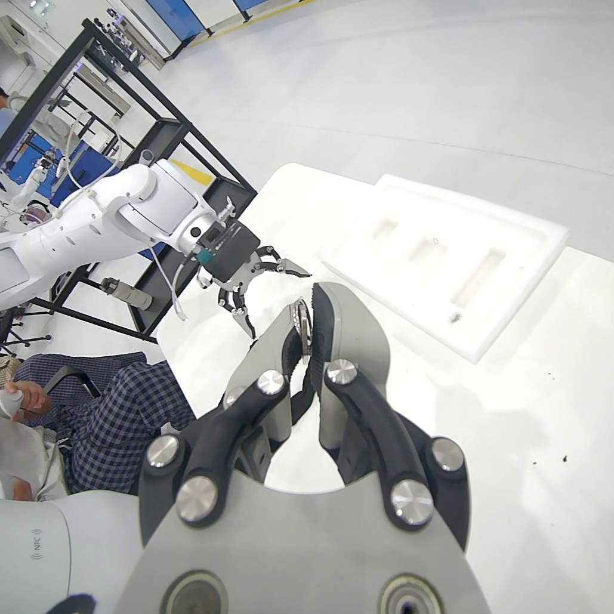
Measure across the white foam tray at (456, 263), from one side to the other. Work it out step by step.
Physical span ≈ 21.1 cm
Edges: (401, 316), (478, 198)
Apparent span = √((478 - 401)² + (316 - 198)²) = 141 px
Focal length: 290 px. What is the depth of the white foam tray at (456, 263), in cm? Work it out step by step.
Depth = focal length · physical span / apparent span = 290 · 21.1 / 141 = 43.4 cm
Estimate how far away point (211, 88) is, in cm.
324.4
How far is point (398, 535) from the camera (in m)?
0.05
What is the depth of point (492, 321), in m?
0.35
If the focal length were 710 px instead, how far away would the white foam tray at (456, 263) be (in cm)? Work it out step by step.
Depth = focal length · physical span / apparent span = 710 · 21.1 / 141 = 106.2 cm
